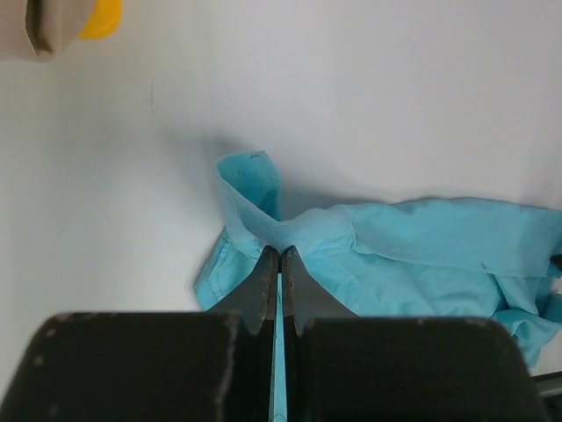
Give the depth of the turquoise cloth at (x=421, y=246) relative to the camera. Measure in inches. A rough figure will do. Use a full sentence. The depth of the turquoise cloth at (x=421, y=246) is 15 inches.
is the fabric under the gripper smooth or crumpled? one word crumpled
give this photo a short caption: black gripper pinching turquoise fabric
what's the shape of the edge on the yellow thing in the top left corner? the part that shows has a rounded, curved edge.
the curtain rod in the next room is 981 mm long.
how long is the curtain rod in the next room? it's 981 mm long.
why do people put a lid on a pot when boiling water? it keeps the heat in so the water boils faster.
